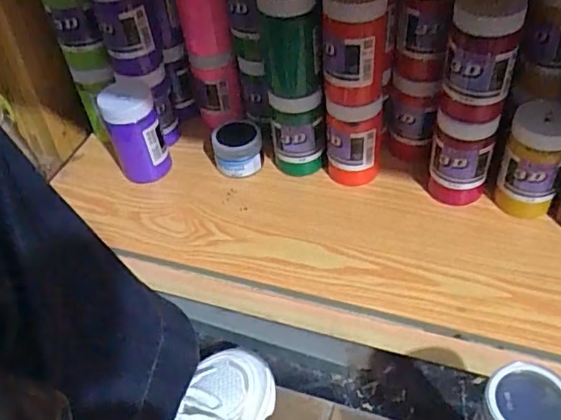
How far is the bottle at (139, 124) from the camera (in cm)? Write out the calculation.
Opposite edges: (116, 81), (155, 180)
True span ≈ 13.0 cm
Apparent span = √((155 − 116)² + (180 − 81)²) = 106 px
Focal length ≈ 570 px
Distance = focal length × true span / apparent span = 570 × 13.0 / 106 = 69.9 cm
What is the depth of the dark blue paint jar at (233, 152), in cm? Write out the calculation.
Opposite edges: (237, 120), (237, 177)
True span ≈ 7.1 cm
Apparent span = 177 − 120 = 57 px
Distance = focal length × true span / apparent span = 570 × 7.1 / 57 = 71.0 cm
